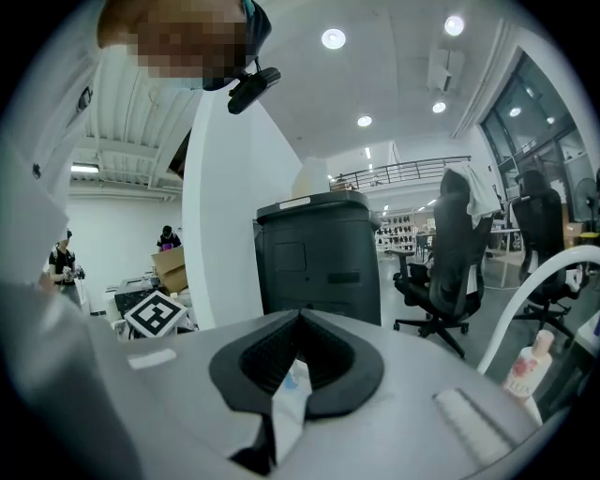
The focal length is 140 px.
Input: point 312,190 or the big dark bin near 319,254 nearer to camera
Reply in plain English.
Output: The big dark bin near 319,254, by the look of it.
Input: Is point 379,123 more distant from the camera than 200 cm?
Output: yes
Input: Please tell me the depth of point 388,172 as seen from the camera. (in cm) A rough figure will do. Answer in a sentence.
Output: Point 388,172 sits about 478 cm away.
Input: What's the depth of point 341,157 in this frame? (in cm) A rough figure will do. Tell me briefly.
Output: Roughly 534 cm from the viewpoint.
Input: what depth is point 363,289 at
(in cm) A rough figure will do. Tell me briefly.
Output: Depth: 49 cm.
